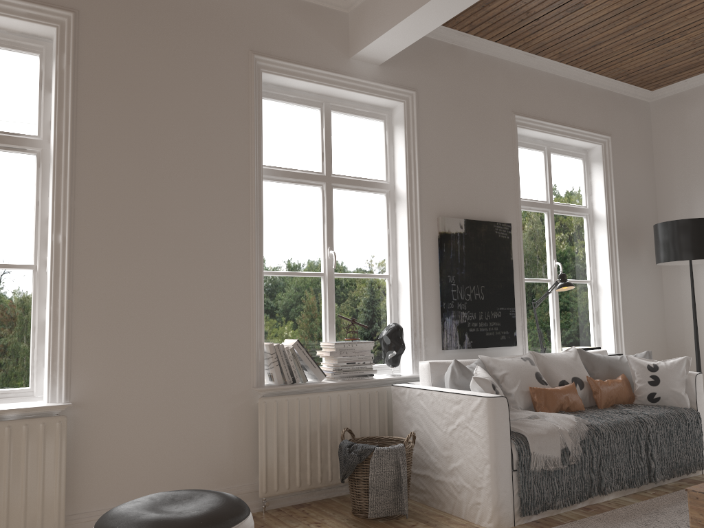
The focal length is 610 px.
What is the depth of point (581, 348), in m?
4.943
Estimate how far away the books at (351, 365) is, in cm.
379.5
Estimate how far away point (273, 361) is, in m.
3.482
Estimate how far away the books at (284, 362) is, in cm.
354.1
